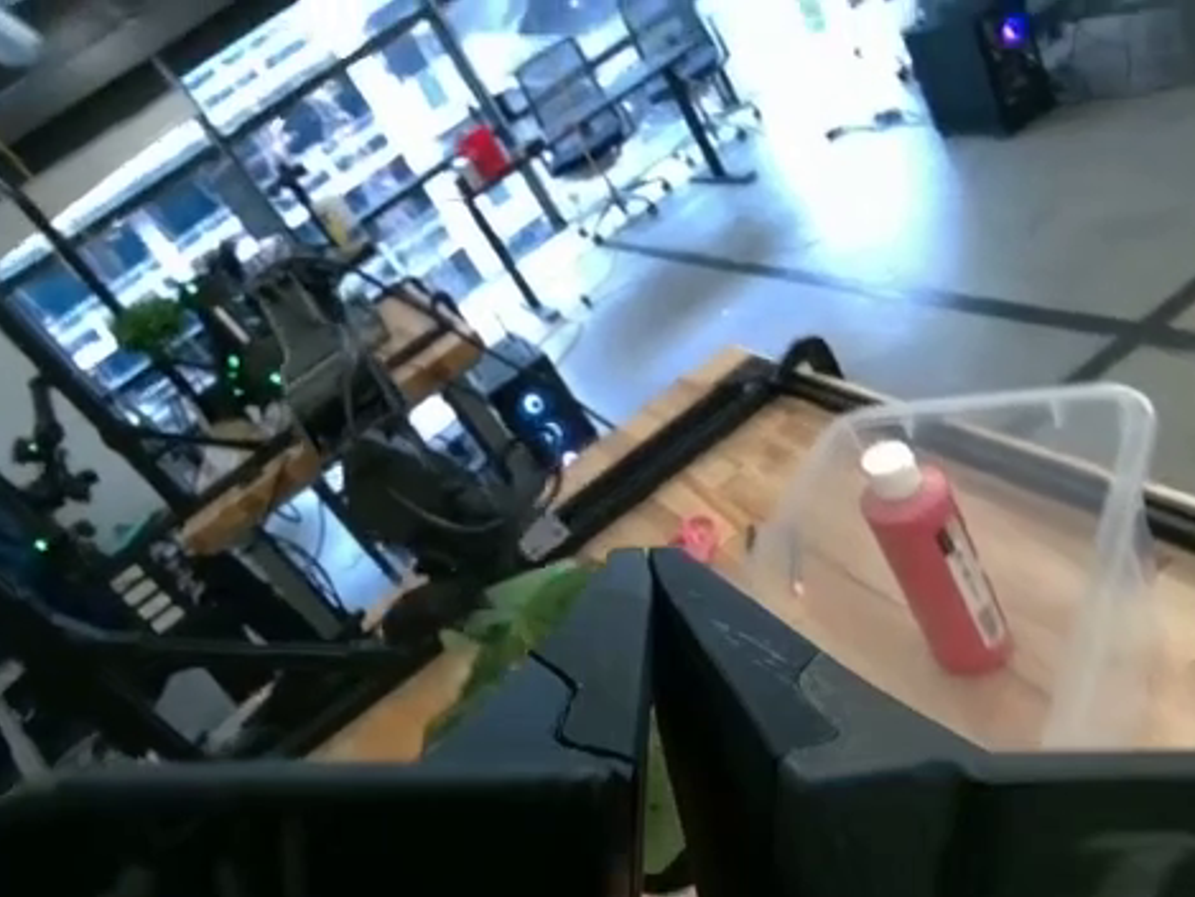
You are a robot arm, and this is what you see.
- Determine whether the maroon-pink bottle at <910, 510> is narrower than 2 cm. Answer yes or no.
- no
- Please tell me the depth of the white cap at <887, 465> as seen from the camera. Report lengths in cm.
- 45.5 cm
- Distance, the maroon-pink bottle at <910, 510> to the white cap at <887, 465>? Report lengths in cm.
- 2.9 cm
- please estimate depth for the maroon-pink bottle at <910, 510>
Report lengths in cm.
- 45.6 cm
